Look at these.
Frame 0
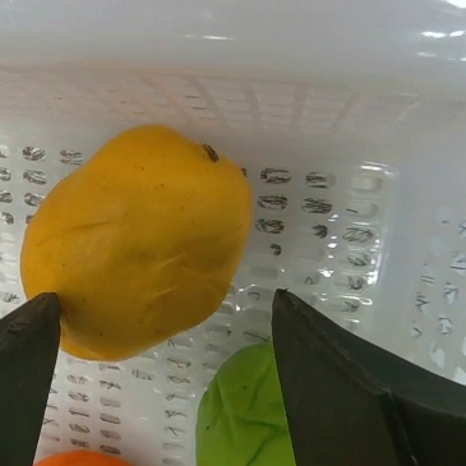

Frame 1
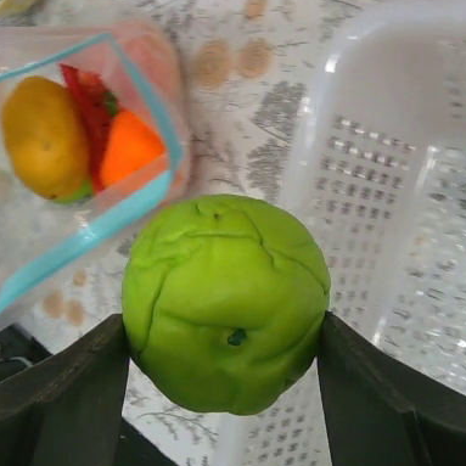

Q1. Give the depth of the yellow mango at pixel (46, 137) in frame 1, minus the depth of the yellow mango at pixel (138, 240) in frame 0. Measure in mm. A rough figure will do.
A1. 205 mm

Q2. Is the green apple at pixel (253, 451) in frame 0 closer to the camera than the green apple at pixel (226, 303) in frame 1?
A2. no

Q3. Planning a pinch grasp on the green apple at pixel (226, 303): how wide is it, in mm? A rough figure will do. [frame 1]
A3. 56 mm

